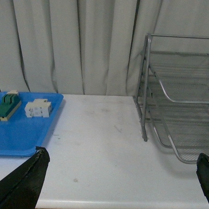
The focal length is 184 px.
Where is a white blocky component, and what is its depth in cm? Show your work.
Position in the image: (38, 109)
Opposite edges: (24, 108), (51, 108)
Size in pixels = 51 − 24 = 27 px
Physical size ≈ 8.3 cm
Depth = focal length × physical size / size in pixels = 184 × 8.3 / 27 = 56.6 cm
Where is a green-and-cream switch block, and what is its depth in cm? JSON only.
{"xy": [6, 107], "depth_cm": 59.8}
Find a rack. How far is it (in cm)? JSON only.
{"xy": [176, 101], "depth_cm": 37.9}
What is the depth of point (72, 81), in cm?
71.4
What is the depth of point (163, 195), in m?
0.369
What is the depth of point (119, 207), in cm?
35.3
